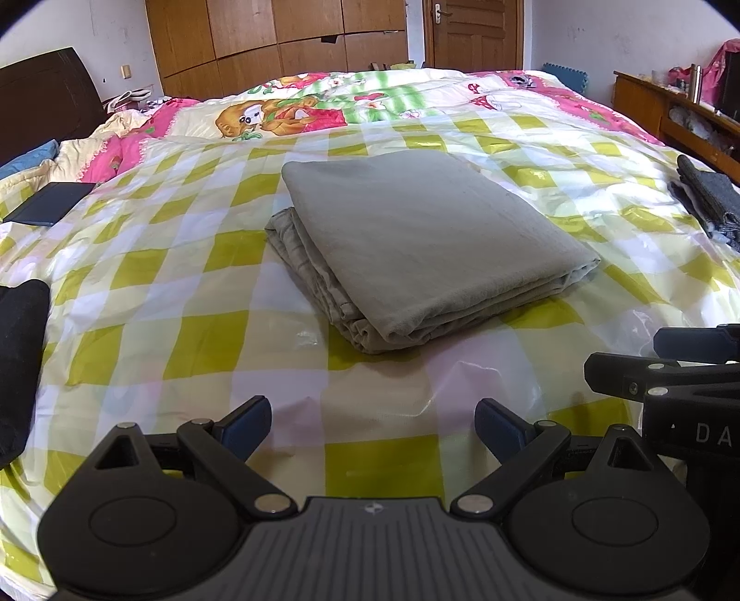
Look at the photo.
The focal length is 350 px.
what is distance of the cartoon quilt at (324, 107) to the camera
Measure in inches. Roughly is fine. Tell me briefly. It's 25 inches away.
what is distance of the yellow-and-white checked plastic sheet at (153, 333) to the camera
Measure in inches. Roughly is fine. Tell me briefly. It's 9 inches away.
what is distance of the point at (344, 62) to the camera
Measure in inches. Roughly is fine. Tell me briefly. It's 71 inches away.
what is distance of the point at (513, 280) to the camera
Measure in inches. Roughly is fine. Tell me briefly. It's 8 inches away.
what is distance of the point at (455, 155) to the camera
Measure in inches. Roughly is fine. Tell me briefly. It's 16 inches away.
